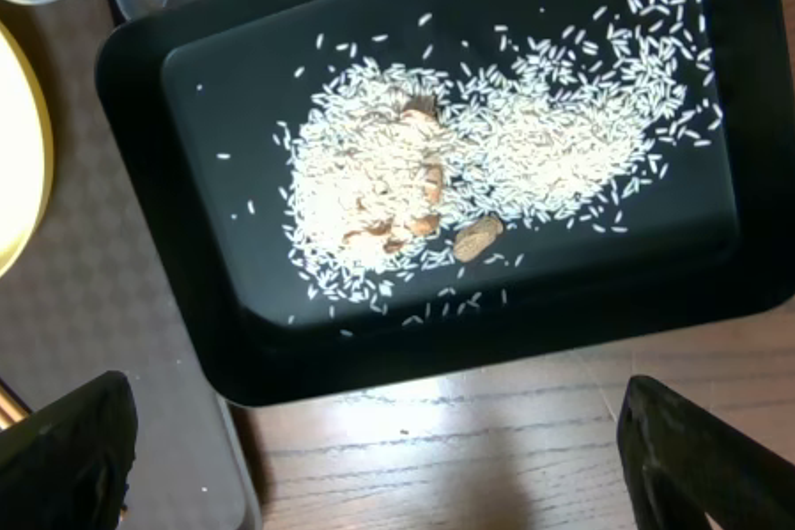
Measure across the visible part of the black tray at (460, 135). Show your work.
Actual span ≈ 27.4 cm
Opposite edges: (140, 197), (789, 72)
Span in the image = √((789 − 140)² + (197 − 72)²) = 661 px
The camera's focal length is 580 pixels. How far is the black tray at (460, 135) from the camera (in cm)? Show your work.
Distance from the camera = focal length × actual span / span in the image = 580 × 27.4 / 661 = 24.0 cm
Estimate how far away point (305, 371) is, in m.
0.298
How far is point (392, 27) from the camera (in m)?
0.262
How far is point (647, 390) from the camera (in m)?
0.095
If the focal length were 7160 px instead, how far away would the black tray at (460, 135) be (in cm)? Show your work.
Distance from the camera = focal length × actual span / span in the image = 7160 × 27.4 / 661 = 296.8 cm
